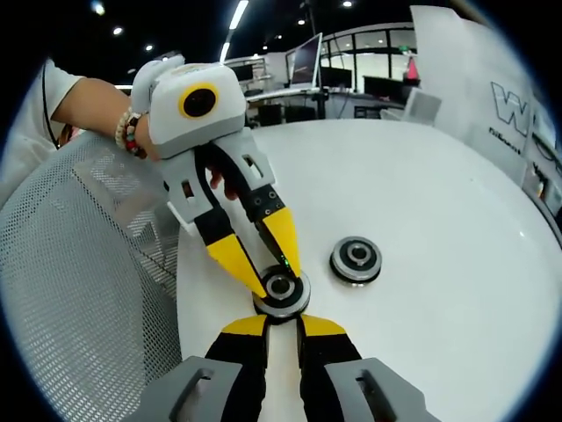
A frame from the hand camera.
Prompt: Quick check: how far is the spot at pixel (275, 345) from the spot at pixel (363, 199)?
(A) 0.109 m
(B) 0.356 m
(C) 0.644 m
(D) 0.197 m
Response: (D) 0.197 m

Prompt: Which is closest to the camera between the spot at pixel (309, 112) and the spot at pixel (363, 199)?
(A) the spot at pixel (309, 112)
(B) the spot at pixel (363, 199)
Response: (B) the spot at pixel (363, 199)

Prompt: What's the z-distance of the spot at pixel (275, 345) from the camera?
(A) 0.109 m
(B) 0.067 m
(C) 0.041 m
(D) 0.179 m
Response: (A) 0.109 m

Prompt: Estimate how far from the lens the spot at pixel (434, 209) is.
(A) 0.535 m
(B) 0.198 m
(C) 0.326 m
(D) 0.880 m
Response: (B) 0.198 m

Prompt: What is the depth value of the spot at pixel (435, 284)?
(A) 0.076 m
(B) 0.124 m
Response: (B) 0.124 m

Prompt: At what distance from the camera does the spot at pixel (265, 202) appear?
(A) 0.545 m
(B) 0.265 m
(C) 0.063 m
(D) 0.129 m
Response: (D) 0.129 m

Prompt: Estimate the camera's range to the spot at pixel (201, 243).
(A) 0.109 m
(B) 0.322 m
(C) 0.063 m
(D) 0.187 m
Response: (D) 0.187 m

